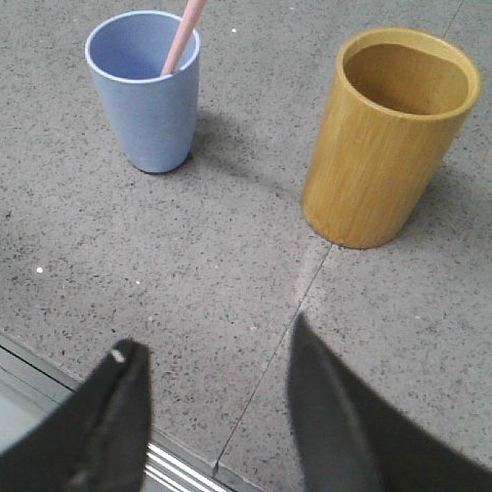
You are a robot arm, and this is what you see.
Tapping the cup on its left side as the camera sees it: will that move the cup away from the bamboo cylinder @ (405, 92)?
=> no
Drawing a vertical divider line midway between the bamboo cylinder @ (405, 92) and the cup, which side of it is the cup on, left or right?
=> left
